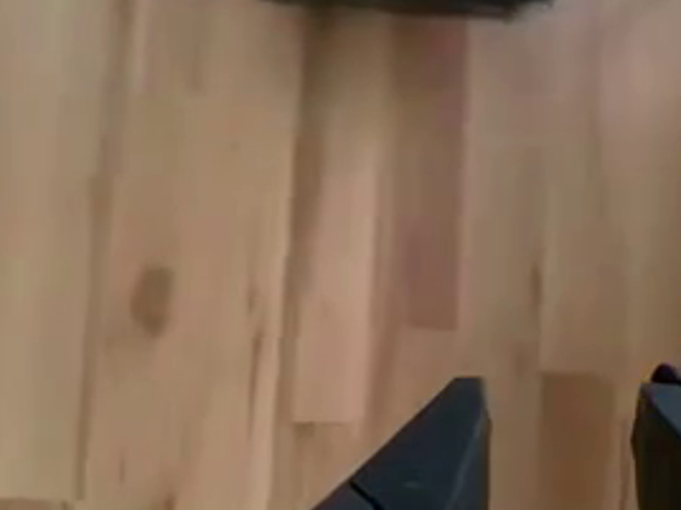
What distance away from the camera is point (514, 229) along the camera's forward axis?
41.8cm

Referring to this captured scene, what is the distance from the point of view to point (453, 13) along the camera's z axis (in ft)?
1.422

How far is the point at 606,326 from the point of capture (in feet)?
1.339

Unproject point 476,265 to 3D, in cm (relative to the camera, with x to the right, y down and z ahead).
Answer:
(7.1, 0.5, 41.8)

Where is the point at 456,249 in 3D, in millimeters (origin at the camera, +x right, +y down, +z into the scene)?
(60, -3, 420)

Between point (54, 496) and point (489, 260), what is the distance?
0.241m

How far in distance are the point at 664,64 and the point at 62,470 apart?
1.215 feet

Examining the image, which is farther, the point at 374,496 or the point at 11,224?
the point at 11,224

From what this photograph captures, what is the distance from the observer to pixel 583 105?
0.423 metres

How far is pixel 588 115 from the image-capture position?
1.385ft

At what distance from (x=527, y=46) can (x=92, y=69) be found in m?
0.225

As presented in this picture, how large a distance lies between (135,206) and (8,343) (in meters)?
0.090

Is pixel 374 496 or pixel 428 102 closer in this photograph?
pixel 374 496

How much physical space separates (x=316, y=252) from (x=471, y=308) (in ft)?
0.274

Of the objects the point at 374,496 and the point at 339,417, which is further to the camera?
the point at 339,417

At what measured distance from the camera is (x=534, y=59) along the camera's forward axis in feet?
1.406

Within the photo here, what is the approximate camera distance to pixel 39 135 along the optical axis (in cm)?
44.7

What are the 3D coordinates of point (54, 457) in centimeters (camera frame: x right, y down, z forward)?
(-13.6, 9.9, 42.6)

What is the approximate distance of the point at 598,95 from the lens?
16.65 inches

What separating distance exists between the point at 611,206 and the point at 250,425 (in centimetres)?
21.5

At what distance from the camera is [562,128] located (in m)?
0.423
